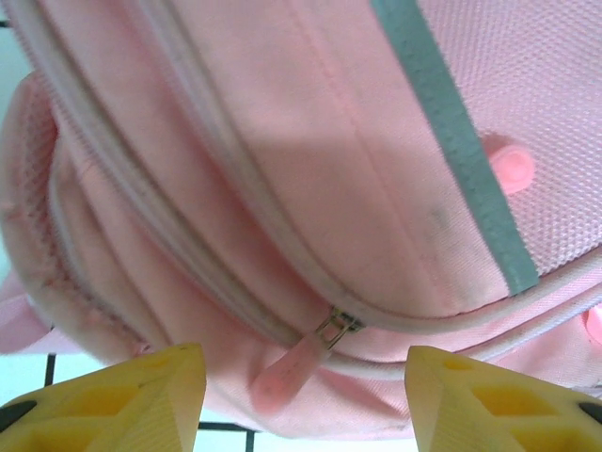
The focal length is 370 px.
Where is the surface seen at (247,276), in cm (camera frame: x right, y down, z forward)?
(-1.5, 1.4, 11.0)

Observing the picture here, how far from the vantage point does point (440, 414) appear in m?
0.074

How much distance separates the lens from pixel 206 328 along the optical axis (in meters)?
0.117

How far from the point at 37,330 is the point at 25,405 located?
146 mm

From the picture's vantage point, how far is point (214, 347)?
0.384ft

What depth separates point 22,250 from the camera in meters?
0.123

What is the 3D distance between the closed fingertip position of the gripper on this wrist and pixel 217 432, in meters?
0.116

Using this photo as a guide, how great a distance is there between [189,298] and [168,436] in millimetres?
50

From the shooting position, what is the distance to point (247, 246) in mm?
109

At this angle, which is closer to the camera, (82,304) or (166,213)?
(166,213)

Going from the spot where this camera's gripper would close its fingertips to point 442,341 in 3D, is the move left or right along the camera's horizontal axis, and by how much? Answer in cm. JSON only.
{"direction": "right", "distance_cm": 4.1}

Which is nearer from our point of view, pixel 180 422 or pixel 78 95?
pixel 180 422

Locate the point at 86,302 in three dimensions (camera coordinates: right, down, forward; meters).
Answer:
(-0.072, 0.025, 0.125)

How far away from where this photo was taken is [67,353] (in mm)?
180

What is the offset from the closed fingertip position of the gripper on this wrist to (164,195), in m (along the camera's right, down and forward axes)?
(-0.039, -0.043, 0.010)

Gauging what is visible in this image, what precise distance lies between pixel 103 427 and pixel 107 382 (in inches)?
0.58

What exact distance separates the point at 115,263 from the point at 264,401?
6.4 centimetres

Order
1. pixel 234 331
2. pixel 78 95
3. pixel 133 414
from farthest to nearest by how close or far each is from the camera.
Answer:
pixel 234 331 > pixel 78 95 > pixel 133 414

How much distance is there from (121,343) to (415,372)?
0.095 meters

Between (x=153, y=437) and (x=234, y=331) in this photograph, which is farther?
(x=234, y=331)

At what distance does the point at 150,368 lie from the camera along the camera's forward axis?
77 mm

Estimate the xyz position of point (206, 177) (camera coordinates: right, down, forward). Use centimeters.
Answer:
(-2.6, -1.4, 10.5)

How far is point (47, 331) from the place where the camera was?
0.598 ft

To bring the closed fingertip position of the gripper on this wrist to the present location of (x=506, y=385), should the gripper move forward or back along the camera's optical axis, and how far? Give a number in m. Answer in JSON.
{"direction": "back", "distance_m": 0.022}

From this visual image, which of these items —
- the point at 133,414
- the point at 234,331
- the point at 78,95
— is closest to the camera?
the point at 133,414

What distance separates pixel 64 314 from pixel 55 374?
0.272ft

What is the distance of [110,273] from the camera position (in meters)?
0.119
